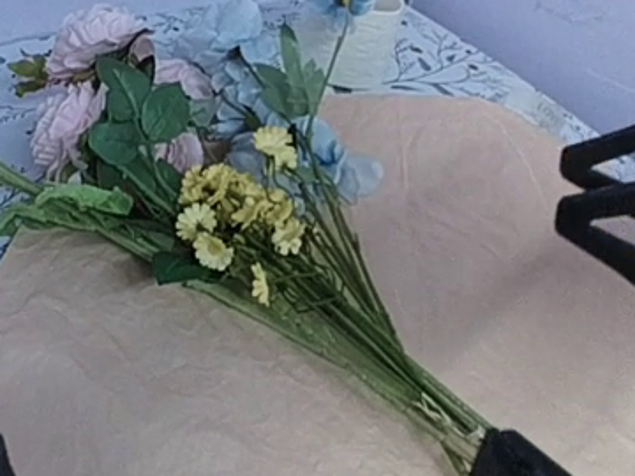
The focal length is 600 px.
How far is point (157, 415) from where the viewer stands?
0.945 ft

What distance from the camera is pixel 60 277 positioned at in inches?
12.82

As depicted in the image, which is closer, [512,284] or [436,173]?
[512,284]

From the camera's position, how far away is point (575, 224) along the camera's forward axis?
9.40 inches

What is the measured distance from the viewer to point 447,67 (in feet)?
2.20

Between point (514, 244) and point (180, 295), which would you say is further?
point (514, 244)

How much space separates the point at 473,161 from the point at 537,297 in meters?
0.13

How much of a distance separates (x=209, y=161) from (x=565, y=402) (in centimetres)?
28.5

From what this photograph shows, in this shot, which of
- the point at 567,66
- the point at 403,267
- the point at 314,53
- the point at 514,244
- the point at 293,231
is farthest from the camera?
the point at 567,66

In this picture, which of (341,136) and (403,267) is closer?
(403,267)

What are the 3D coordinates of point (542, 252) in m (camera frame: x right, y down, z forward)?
(0.179, 0.015, 0.459)

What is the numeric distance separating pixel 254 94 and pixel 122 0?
0.24 m

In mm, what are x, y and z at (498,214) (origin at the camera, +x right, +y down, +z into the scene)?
(143, -16, 462)

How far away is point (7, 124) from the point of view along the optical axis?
16.01 inches

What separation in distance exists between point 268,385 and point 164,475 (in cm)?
7.8

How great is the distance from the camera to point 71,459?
0.843 ft

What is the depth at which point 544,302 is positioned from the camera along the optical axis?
0.43 metres

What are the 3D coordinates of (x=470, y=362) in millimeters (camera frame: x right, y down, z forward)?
(97, 79, 369)

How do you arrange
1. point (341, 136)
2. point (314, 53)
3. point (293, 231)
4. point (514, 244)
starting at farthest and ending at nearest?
point (314, 53)
point (341, 136)
point (514, 244)
point (293, 231)

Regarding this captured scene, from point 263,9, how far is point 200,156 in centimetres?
35.2

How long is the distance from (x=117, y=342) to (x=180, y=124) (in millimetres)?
136

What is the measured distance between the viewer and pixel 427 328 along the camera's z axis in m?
0.38

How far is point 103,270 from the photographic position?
34.0 centimetres
